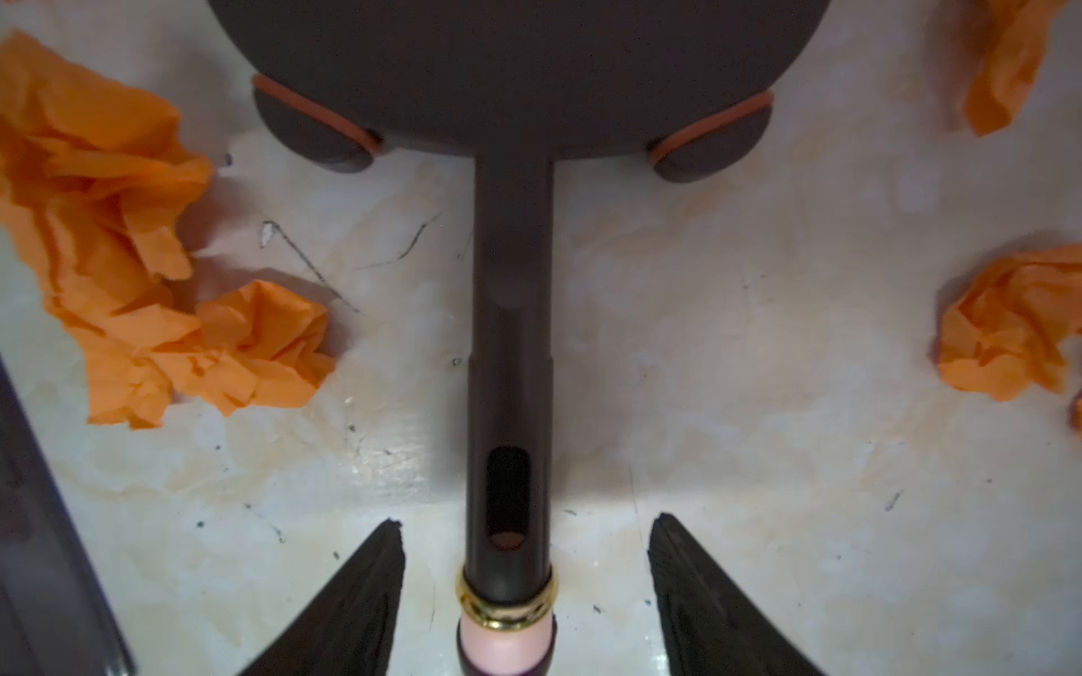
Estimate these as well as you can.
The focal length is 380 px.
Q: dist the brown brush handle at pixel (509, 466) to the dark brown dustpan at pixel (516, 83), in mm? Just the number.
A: 84
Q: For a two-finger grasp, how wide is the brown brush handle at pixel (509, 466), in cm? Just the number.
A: 2.1
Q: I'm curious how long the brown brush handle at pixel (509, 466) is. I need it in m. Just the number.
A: 0.107
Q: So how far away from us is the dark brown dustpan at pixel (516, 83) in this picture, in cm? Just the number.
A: 8.2
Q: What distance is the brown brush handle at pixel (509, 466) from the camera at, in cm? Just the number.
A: 9.7
